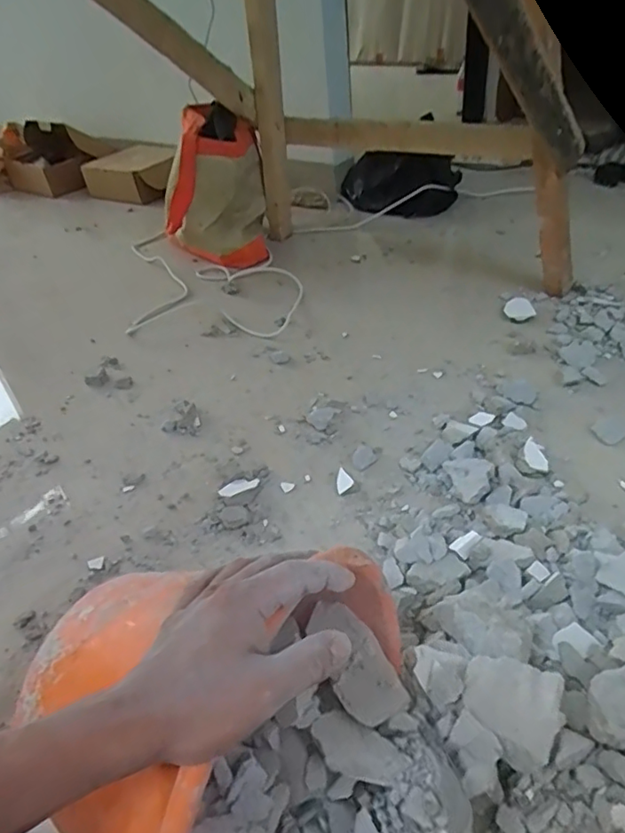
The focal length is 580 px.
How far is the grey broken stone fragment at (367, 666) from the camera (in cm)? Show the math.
Edges: (318, 603), (388, 719)
Real span ≈ 10.9 cm
Span in pixels = √((388 − 318)² + (719 − 603)²) = 135 px
Depth = focal length × real span / span in pixels = 580 × 10.9 / 135 = 46.8 cm
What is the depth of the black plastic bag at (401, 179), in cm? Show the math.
Edges: (341, 187), (458, 194)
Real span ≈ 30.4 cm
Span in pixels = √((458 − 341)² + (194 − 187)²) = 117 px
Depth = focal length × real span / span in pixels = 580 × 30.4 / 117 = 150.7 cm
